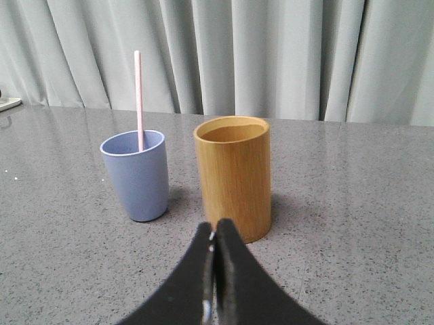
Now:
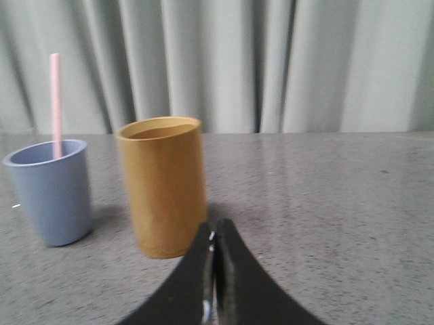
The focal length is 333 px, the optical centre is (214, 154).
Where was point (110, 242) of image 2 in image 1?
[183, 223]
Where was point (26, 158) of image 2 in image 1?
[115, 146]
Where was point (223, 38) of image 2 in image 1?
[294, 23]
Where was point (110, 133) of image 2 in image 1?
[178, 112]
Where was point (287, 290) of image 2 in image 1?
[346, 290]
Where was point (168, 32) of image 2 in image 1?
[238, 17]
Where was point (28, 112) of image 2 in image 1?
[105, 89]
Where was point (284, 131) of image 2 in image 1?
[350, 120]
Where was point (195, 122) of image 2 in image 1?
[265, 125]
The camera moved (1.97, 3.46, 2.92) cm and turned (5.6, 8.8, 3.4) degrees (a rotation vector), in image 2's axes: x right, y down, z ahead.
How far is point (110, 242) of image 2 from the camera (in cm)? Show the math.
In image 1: (183, 223)
Lens distortion: small
Corrected for the turn = (183, 223) rotated by (-5.6, -8.8, -3.4) degrees = (134, 264)
Shift in x = 134 - 110 = 24 px
Pixels from centre = 134 - 214 = -80 px
Depth = (focal length * move right - pixels from centre * move ahead) / shift = (333 * 1.97 - (-80) * 2.92) / 24 = (656.01 - (-233.6)) / 24 = 889.61 / 24 = 37.1 cm
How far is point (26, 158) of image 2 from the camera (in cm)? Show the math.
In image 1: (115, 146)
Lens distortion: small
Corrected for the turn = (115, 146) rotated by (-5.6, -8.8, -3.4) degrees = (56, 187)
Shift in x = 56 - 26 = 30 px
Pixels from centre = 56 - 214 = -158 px
Depth = (focal length * move right - pixels from centre * move ahead) / shift = (333 * 1.97 - (-158) * 2.92) / 30 = (656.01 - (-461.36)) / 30 = 1117.37 / 30 = 37.2 cm
